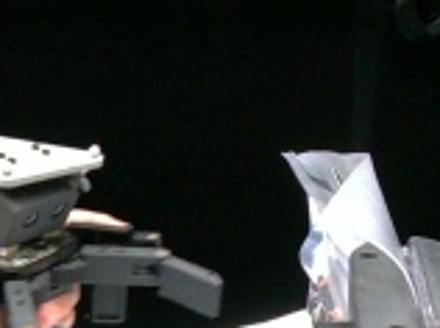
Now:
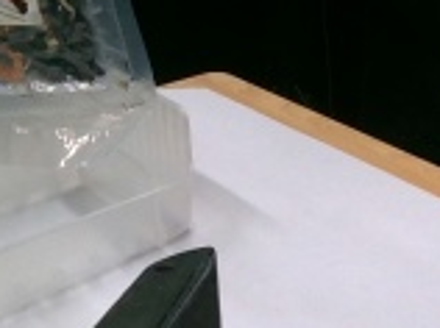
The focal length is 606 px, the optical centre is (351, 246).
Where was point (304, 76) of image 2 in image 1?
out of view
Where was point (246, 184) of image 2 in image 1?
out of view
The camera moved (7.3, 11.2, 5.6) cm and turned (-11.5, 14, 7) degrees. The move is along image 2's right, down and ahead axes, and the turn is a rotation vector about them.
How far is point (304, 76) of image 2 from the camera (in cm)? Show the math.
Match in image 1: out of view, so can't triangulate
Estimated depth ~ 169.8 cm
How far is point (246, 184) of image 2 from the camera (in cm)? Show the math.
Match in image 1: out of view, so can't triangulate
Estimated depth ~ 52.2 cm
